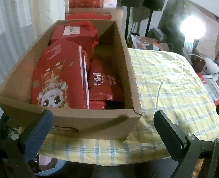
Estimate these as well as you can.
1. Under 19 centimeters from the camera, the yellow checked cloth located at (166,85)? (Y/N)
N
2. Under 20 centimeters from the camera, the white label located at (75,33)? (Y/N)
N
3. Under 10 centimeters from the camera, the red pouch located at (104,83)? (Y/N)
N
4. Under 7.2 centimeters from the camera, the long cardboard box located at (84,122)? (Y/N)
N
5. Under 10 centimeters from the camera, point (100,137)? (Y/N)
N
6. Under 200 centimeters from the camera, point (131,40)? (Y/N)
Y
